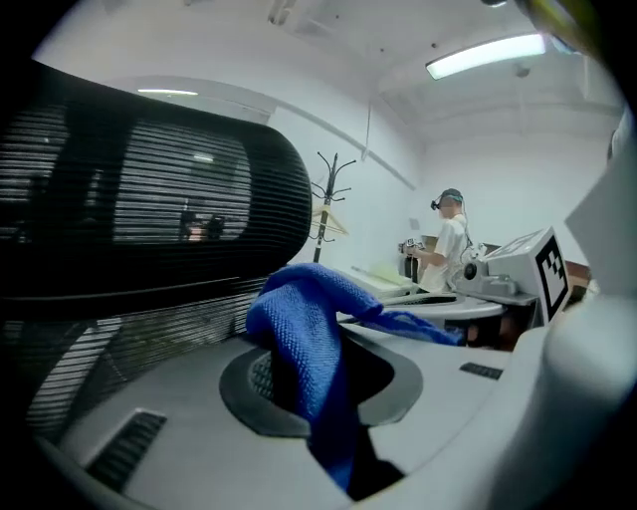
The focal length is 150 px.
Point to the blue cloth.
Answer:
[305, 335]

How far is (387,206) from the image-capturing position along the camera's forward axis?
1.839 metres

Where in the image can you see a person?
(449, 245)

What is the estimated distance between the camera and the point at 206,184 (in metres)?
0.085

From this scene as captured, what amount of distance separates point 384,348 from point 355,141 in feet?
6.056

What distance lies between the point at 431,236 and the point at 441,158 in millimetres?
1438

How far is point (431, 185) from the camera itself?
2086 mm

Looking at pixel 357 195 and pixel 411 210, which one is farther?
pixel 411 210

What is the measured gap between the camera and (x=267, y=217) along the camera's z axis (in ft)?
0.358

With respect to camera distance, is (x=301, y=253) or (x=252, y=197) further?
(x=301, y=253)

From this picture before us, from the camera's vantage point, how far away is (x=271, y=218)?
0.111 metres

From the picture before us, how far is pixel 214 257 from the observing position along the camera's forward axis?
9.7cm

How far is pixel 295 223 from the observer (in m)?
0.120

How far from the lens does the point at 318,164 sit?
1.275 metres

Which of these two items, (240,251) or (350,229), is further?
(350,229)

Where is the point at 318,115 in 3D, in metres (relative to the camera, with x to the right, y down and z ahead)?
(0.018, -1.293, 1.116)

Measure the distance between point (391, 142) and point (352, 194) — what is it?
107.4cm

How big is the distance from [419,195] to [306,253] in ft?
7.465

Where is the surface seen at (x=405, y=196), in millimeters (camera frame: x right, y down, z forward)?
(1339, -852, 2008)
